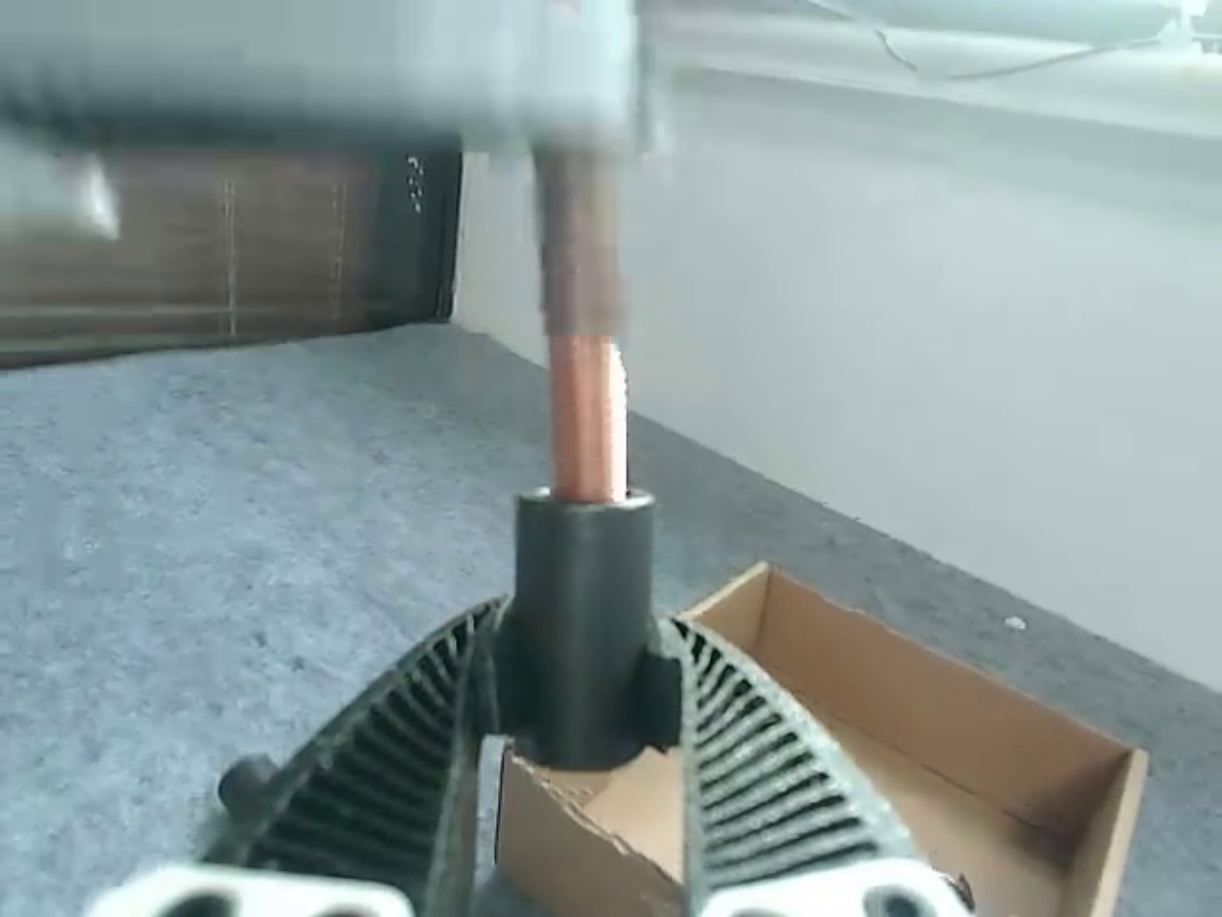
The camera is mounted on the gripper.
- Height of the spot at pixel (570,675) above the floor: 16 cm.
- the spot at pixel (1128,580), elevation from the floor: 3 cm.
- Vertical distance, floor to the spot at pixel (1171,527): 7 cm.
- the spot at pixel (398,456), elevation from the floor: 0 cm.
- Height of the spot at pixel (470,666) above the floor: 16 cm.
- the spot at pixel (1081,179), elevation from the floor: 22 cm.
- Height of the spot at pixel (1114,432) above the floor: 10 cm.
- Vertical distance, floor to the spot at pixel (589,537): 18 cm.
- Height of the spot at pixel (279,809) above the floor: 16 cm.
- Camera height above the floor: 23 cm.
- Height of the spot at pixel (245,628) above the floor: 0 cm.
